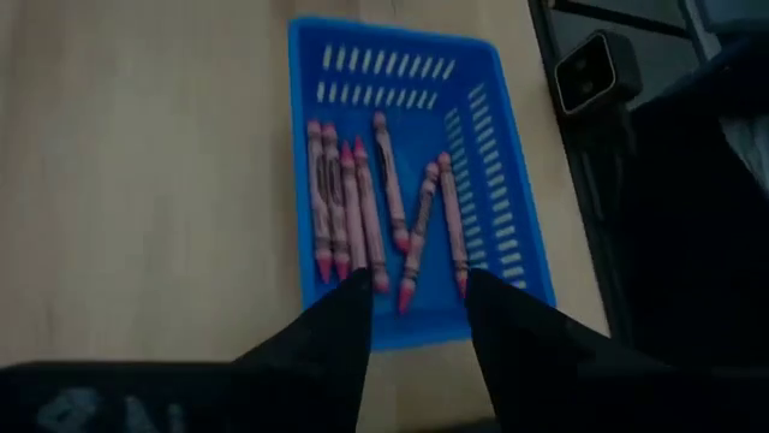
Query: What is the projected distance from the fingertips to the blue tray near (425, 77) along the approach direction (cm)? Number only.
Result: 14.4
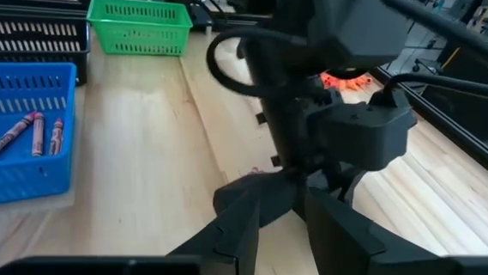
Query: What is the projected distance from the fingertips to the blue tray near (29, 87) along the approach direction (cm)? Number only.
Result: 20.8
